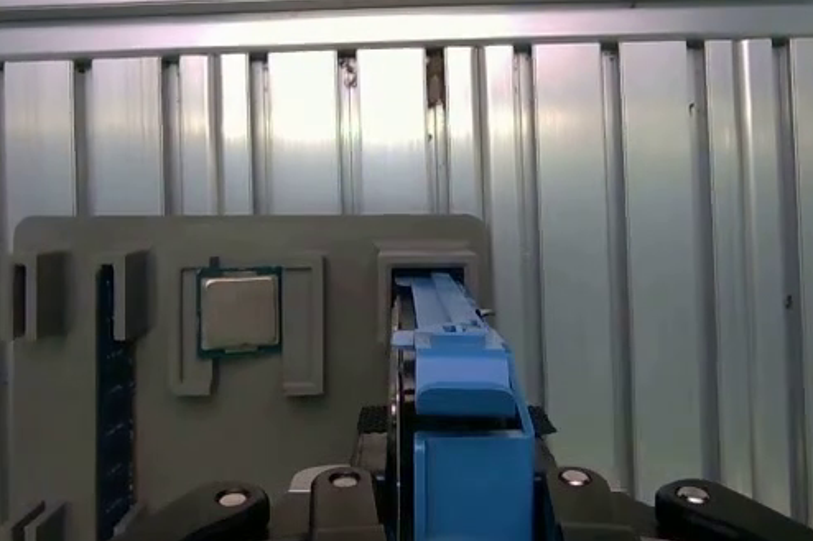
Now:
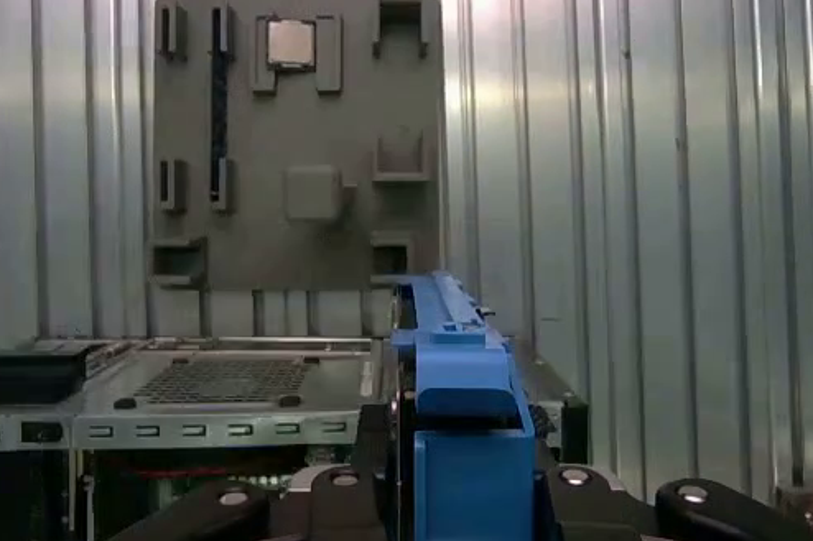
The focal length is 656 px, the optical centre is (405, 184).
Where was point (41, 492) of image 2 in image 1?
out of view
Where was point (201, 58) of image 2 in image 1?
[90, 329]
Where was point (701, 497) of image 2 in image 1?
on the gripper
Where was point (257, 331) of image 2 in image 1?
out of view
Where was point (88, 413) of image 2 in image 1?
out of view
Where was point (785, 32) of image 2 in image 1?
out of view
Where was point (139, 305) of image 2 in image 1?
out of view
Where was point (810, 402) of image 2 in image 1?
out of view
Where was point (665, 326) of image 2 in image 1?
out of view
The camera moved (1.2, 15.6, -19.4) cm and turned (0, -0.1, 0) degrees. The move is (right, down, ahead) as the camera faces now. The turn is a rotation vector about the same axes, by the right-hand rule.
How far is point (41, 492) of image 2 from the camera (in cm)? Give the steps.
In image 1: out of view, so can't triangulate
Depth by eye ≈ 45.7 cm
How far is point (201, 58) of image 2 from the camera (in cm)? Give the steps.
In image 1: (90, 329)
Lens distortion: small
Corrected for the turn = (90, 329) rotated by (0, 0.1, 0) degrees = (91, 329)
Shift in y = 329 - 58 = 271 px
Pixels from centre = 329 - 184 = 145 px
Depth = (focal length · move down - pixels from centre · move ahead) / shift = (656 · 15.6 - 145 · (-19.4)) / 271 = (10233.6 - (-2813)) / 271 = 13046.6 / 271 = 48.1 cm
